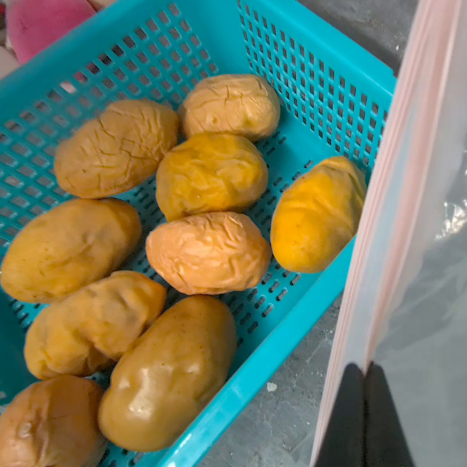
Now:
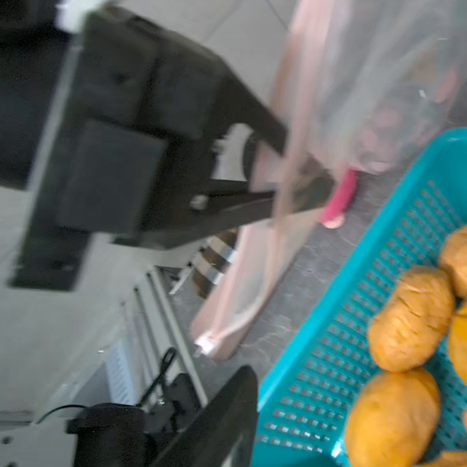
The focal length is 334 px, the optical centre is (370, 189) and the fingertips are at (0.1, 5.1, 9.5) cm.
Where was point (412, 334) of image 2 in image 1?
[99, 153]
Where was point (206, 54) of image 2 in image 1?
out of view
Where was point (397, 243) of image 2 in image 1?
[118, 65]
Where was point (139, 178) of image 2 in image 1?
out of view
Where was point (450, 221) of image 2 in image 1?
[204, 69]
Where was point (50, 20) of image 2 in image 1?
out of view
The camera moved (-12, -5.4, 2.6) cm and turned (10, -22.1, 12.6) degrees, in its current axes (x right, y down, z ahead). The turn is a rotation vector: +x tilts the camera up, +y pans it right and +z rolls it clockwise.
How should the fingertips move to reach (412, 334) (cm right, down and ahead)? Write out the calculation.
Same point in image 1: (99, 153)
Lens distortion: small
With the camera's turn undone = (99, 153) rotated by (-10, 22.1, -12.6) degrees = (271, 250)
Shift in x = 271 − 412 = -141 px
Pixels from centre = 271 − 370 = -99 px
Depth = (focal length × move right − pixels from centre × move ahead) ÷ shift = (334 × (-12) − (-99) × 2.6) ÷ (-141) = (-4008 − (-257.4)) ÷ (-141) = -3750.6 ÷ (-141) = 26.6 cm
Right of the camera ≈ 3.4 cm
Down from the camera ≈ 10.8 cm
Offset = (right, down, depth) − fingertips = (3.4, 10.8, 26.6) − (0.1, 5.1, 9.5) = (3.3, 5.7, 17.1) cm
Between the fingers? no
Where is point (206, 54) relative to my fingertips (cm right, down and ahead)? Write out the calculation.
Same point in image 1: out of view, so can't triangulate
Depth by eye ≈ 10.1 cm
Right of the camera ≈ -4.9 cm
Down from the camera ≈ -3.8 cm
Offset = (right, down, depth) − fingertips = (-4.9, -3.8, 10.1) − (0.1, 5.1, 9.5) = (-5.0, -8.9, 0.6) cm
Between the fingers? no
